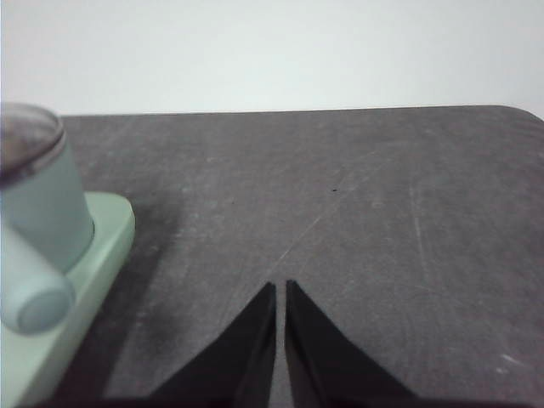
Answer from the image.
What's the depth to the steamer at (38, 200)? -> 245 millimeters.
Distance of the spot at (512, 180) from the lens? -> 495 millimeters or so.
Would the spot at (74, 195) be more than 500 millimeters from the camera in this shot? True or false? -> false
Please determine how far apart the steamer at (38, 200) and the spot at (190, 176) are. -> 273 millimeters or so.
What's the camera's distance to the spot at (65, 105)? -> Roughly 720 millimeters.
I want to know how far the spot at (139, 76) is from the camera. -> Close to 691 millimeters.
